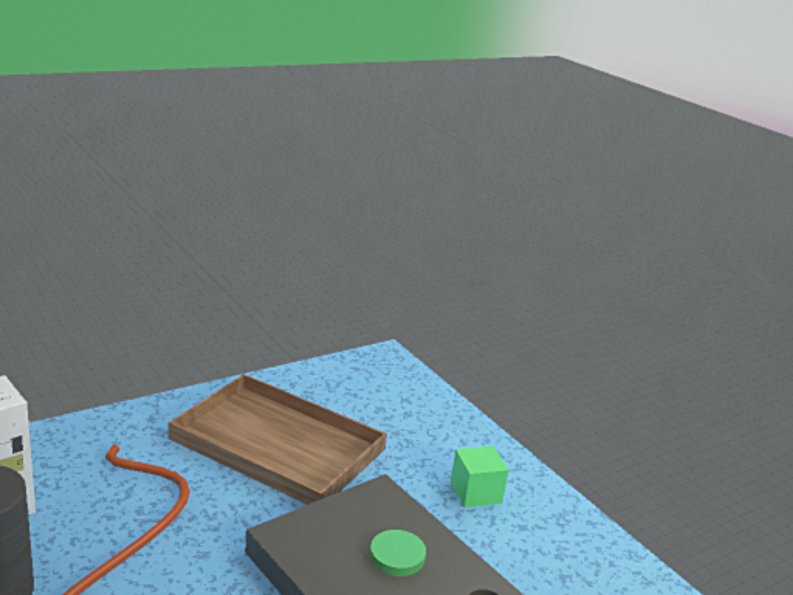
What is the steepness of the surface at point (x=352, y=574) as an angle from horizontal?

0°

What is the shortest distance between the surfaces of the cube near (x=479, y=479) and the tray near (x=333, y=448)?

58 millimetres

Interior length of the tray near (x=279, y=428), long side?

132 millimetres

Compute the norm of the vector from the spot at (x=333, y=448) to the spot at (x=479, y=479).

118 millimetres

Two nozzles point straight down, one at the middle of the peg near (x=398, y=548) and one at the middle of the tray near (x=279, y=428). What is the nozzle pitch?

160 millimetres

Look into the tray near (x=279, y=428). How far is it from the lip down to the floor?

13 millimetres

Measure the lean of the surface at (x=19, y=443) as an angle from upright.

0°

